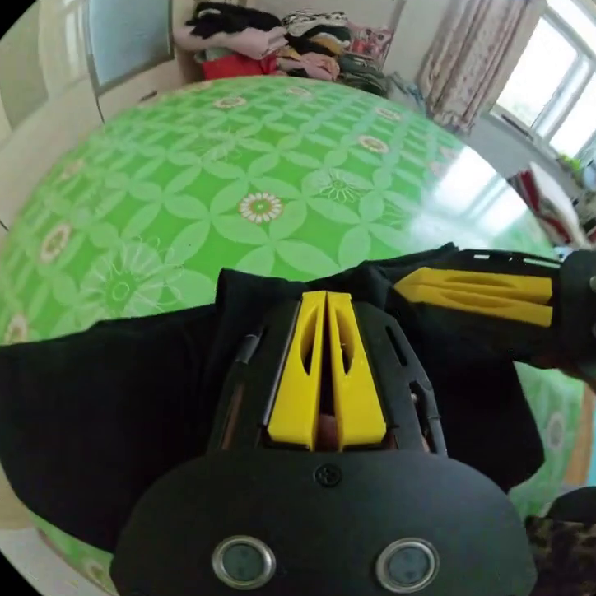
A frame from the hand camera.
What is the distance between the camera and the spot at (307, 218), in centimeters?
26.6 cm
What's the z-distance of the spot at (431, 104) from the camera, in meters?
1.231 m
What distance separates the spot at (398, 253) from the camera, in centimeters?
26.0 cm
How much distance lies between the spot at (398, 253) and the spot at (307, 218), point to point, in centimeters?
11.8 cm
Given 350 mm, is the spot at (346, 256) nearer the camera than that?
yes
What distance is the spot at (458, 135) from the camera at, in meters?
1.413 m
